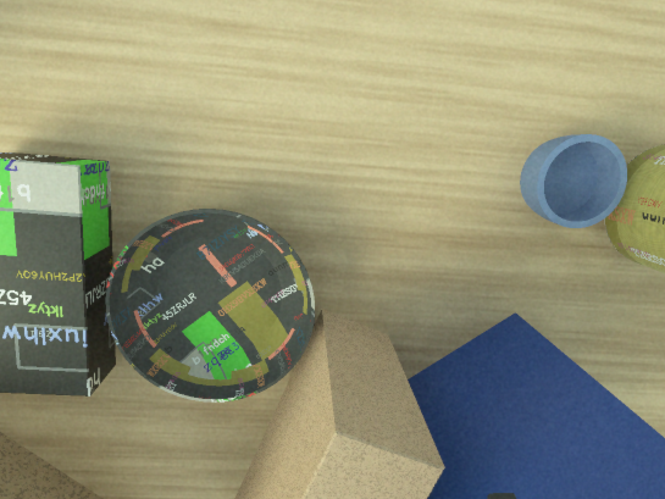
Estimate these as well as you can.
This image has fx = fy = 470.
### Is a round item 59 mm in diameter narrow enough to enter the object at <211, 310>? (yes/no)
Yes.

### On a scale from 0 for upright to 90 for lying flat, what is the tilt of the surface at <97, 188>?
0 degrees.

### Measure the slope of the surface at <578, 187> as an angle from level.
0 degrees.

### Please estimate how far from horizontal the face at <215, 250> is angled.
0 degrees.

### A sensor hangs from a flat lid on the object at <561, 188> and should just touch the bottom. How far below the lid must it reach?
19 mm.

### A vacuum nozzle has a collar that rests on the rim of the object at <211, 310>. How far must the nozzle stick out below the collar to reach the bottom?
26 mm.

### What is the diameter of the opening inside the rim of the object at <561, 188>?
43 mm.

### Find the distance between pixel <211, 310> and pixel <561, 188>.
219 mm.

